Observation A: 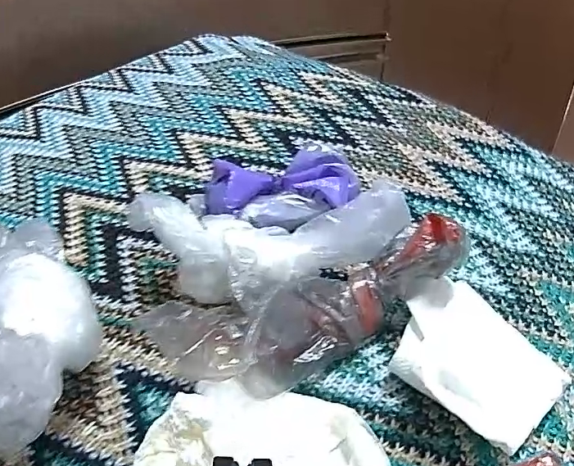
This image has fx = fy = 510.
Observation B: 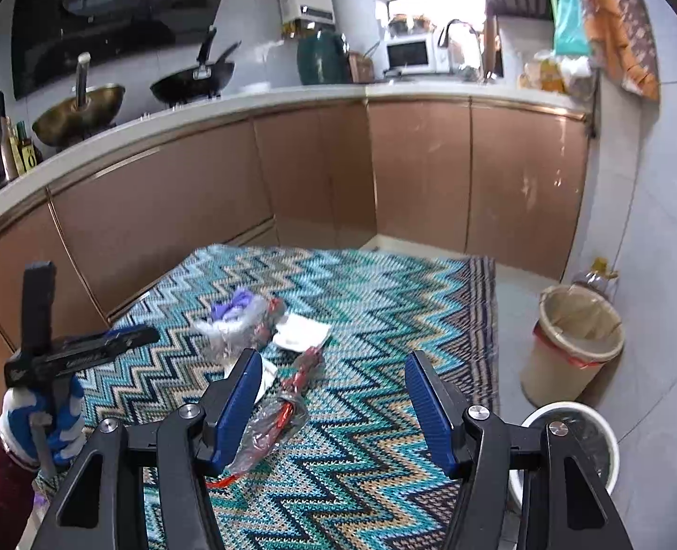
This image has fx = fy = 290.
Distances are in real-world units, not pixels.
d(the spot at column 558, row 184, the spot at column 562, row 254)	27.9 cm
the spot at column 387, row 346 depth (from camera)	32.5 cm
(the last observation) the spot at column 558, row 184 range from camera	77.4 cm
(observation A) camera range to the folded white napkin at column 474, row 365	16.5 cm
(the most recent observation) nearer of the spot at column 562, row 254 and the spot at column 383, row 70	The spot at column 562, row 254
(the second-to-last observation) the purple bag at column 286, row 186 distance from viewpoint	22.4 cm
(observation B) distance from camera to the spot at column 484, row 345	29.2 cm
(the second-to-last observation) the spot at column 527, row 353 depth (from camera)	17.1 cm
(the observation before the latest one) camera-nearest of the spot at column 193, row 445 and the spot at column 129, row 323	The spot at column 193, row 445
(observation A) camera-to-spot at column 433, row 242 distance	18.2 cm
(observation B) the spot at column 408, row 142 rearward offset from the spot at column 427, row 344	74.7 cm
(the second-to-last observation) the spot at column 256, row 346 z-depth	16.4 cm
